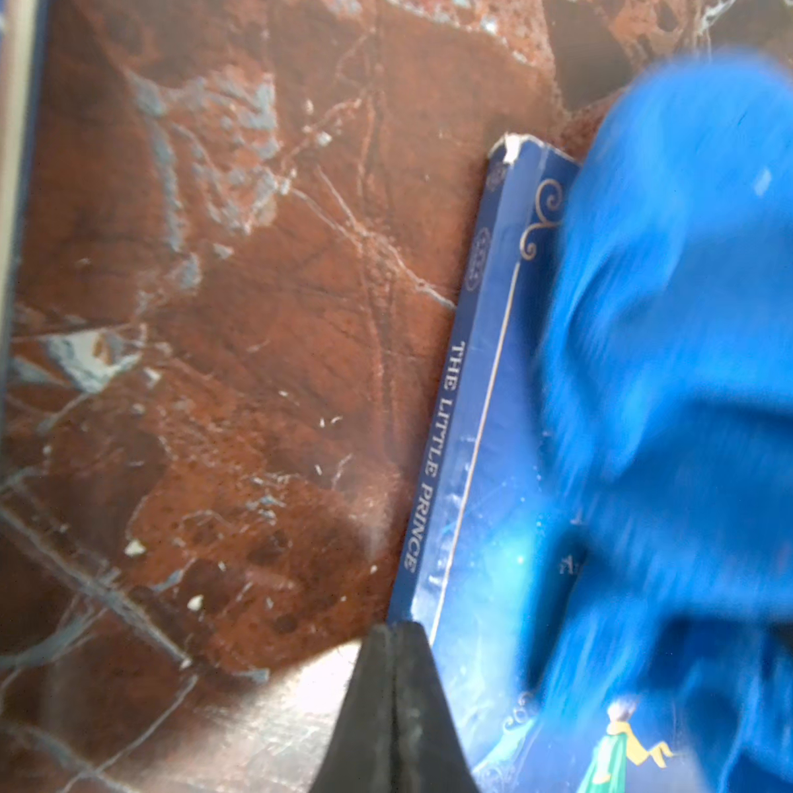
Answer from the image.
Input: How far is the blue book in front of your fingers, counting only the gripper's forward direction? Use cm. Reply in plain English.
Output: To be level with the blue book, the gripper must still advance 1.6 centimeters.
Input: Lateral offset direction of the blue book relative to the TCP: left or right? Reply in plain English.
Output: Compared with the jaws, the blue book is off to the right.
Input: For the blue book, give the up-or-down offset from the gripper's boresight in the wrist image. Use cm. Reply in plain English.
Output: In the wrist view, the vertical jog that puts the tool tip in line with the blue book is 0.5 centimeters up.
